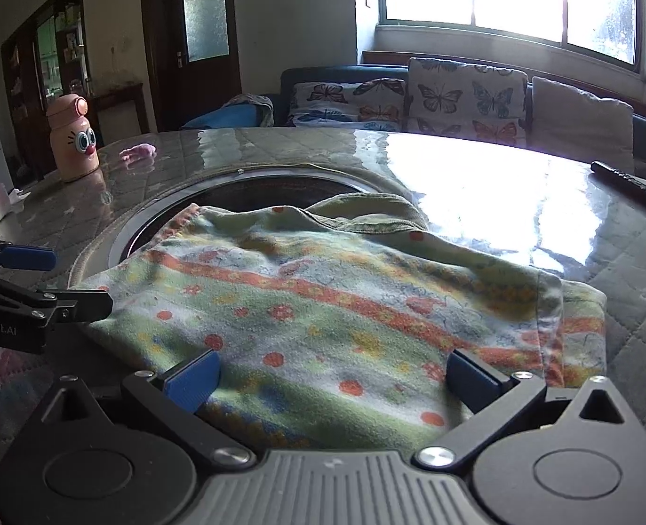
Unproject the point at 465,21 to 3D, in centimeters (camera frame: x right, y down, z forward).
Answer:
(100.7, -174.6, 191.7)

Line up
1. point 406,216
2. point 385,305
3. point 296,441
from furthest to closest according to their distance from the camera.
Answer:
1. point 406,216
2. point 385,305
3. point 296,441

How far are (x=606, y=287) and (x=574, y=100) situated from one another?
1.627 m

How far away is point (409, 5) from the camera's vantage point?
6.534 feet

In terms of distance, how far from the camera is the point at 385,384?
0.433 feet

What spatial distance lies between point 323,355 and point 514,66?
244.3 cm

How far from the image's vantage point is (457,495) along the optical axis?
4.3 centimetres

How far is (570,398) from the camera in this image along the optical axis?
0.229ft

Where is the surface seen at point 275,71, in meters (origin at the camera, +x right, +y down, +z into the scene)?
(-0.300, -1.172, 1.901)

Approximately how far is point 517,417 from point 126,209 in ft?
1.304

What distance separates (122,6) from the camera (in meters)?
1.872

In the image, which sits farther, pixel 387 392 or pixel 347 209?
pixel 347 209

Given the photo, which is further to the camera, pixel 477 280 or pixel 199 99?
pixel 199 99

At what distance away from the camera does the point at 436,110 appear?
149.7 centimetres

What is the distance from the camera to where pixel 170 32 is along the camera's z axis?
7.066 ft

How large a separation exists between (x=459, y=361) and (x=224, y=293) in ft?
0.411

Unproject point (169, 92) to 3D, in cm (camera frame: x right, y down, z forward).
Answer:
(-123.6, -136.6, 237.2)

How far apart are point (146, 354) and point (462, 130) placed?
5.419 ft

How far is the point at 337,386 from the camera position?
130 mm

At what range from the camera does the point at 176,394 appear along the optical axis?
9.4cm

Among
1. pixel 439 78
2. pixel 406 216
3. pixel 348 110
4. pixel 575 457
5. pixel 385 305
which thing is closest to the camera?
pixel 575 457

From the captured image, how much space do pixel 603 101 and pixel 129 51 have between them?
317.1 cm

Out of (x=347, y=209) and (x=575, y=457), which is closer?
(x=575, y=457)
